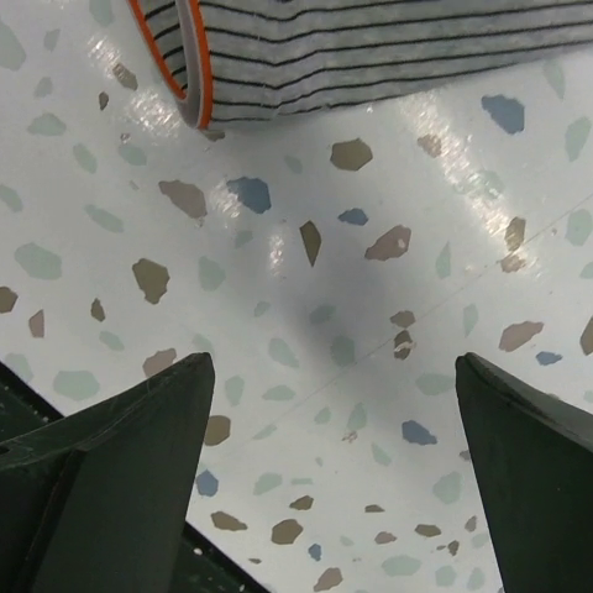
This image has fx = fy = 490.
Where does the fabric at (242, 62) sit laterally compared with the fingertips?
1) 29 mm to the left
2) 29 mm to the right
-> 1
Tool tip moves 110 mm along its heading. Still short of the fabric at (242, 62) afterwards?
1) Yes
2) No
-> 2
